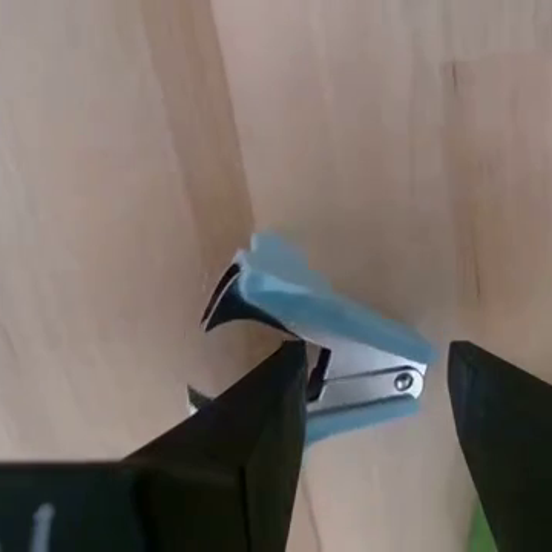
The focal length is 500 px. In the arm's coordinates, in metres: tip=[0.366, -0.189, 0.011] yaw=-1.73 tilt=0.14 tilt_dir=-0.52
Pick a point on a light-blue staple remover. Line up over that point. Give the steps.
Light-blue staple remover: pixel (374, 358)
Spot straight below the gripper: (377, 353)
Gap right in the picture ≈ 0.000 m
Gap up in the picture ≈ -0.001 m
Picture right, in the arm's axes = (cos(yaw), sin(yaw)) = (cos(-1.73), sin(-1.73)) = (-0.159, -0.987)
Picture up, in the arm's axes = (-sin(yaw), cos(yaw)) = (0.987, -0.159)
Move = gap right × picture right + gap up × picture up = 0.000 × (-0.159, -0.987) + (-0.001) × (0.987, -0.159) = (-0.001, 0.000) m
New position = tip + move = (0.366, -0.189) + (-0.001, 0.000) = (0.365, -0.189) m
Distance to move = √((-0.001)² + 0.000²) = 0.001 m
Lined up before the move (within 0.02 m)? 0.001 < 0.02, so yes
